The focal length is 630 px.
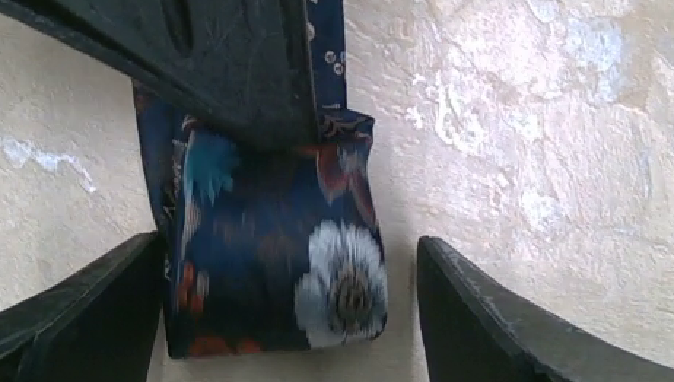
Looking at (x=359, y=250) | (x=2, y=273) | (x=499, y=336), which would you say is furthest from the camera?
(x=2, y=273)

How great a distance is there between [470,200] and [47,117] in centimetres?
10.9

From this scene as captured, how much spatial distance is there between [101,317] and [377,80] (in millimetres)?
91

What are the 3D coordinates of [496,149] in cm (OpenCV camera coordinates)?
(4.2, -1.1, 16.7)

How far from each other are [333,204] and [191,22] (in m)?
0.044

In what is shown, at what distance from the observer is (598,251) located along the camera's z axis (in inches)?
6.65

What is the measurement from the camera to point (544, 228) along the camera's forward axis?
16.8cm

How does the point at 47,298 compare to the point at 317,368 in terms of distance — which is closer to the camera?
the point at 47,298

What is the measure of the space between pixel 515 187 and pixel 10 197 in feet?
0.419

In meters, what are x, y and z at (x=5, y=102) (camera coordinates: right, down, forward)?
(-0.083, -0.022, 0.153)

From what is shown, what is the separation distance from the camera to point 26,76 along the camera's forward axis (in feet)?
0.504

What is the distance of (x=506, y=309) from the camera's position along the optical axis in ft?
0.326

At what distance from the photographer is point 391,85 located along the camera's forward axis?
0.538 feet

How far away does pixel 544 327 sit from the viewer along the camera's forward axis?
0.094 metres

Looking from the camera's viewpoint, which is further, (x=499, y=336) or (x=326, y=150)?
(x=326, y=150)

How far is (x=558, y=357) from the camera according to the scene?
82 millimetres

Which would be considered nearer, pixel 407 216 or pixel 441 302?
pixel 441 302

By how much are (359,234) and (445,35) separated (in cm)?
7.0

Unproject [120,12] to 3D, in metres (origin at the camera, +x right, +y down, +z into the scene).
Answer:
(-0.035, -0.029, 0.098)

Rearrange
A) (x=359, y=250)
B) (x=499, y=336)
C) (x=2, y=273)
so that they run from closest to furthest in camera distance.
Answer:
(x=499, y=336)
(x=359, y=250)
(x=2, y=273)

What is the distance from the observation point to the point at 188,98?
11.0 cm

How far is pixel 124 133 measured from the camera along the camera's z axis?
0.512 feet

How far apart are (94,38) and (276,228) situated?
4.7 centimetres
